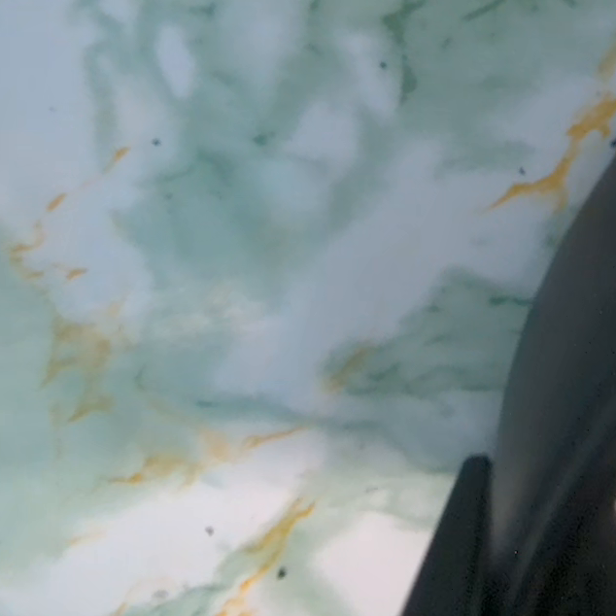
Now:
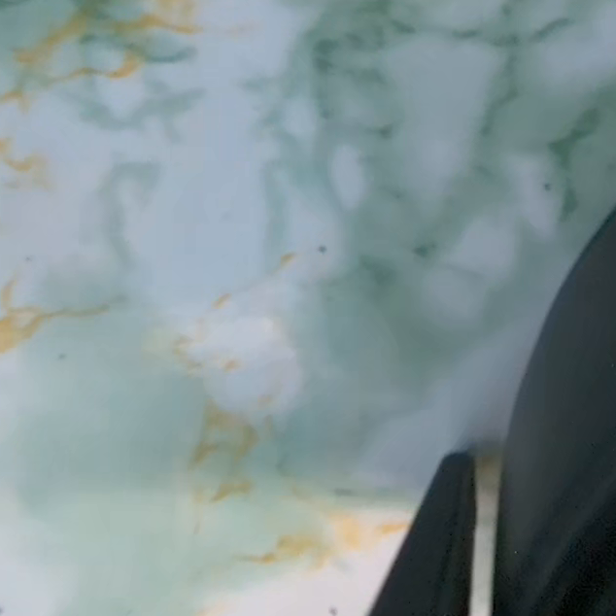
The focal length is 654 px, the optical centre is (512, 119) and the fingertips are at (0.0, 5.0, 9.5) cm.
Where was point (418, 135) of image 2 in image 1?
[243, 13]
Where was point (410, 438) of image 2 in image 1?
[268, 344]
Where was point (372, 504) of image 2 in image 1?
[238, 416]
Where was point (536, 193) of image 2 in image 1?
[373, 73]
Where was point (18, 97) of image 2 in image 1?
out of view
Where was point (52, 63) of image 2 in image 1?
out of view
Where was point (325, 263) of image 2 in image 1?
[161, 157]
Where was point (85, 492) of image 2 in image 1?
out of view
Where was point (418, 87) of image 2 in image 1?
out of view
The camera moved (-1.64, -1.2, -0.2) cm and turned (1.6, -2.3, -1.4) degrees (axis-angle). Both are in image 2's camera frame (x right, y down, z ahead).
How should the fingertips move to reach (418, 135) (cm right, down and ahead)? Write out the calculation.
In image 1: (243, 13)
Lens distortion: small
With the camera's turn undone = (243, 13) rotated by (-1.6, 2.3, 1.4) degrees = (277, 27)
Disparity in x = 277 - 418 = -141 px
Pixels from centre = 277 - 512 = -235 px
Depth = (focal length * move right - pixels from centre * move ahead) / disparity = (654 * (-1.64) - (-235) * (-0.2)) / (-141) = (-1072.56 - 47) / (-141) = -1119.56 / (-141) = 7.9 cm
Right of the camera = (x - centre x) * depth / focal length = (418 - 512) * 7.9 / 654 = -1.1 cm
Down from the camera = (y - centre y) * depth / focal length = (135 - 119) * 7.9 / 654 = 0.2 cm
From the fingertips = (right, down, depth) - fingertips = (-1.1, 0.2, 7.9) - (0.0, 5.0, 9.5) = (-1.1, -4.8, -1.6) cm
Would closing now pinch that exact spot? no
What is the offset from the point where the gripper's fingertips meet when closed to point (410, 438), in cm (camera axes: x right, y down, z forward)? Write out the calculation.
In image 1: (268, 344)
Lens distortion: small
With the camera's turn undone = (268, 344) rotated by (-1.6, 2.3, 1.4) degrees = (290, 356)
Disparity in x = 290 - 410 = -120 px
Pixels from centre = 290 - 512 = -222 px
Depth = (focal length * move right - pixels from centre * move ahead) / disparity = (654 * (-1.64) - (-222) * (-0.2)) / (-120) = (-1072.56 - 44.4) / (-120) = -1116.96 / (-120) = 9.3 cm
Right of the camera ~ -1.5 cm
Down from the camera ~ 4.3 cm
From the fingertips = (right, down, depth) - fingertips = (-1.5, 4.3, 9.3) - (0.0, 5.0, 9.5) = (-1.5, -0.7, -0.2) cm
Would closing now pinch that exact spot? yes
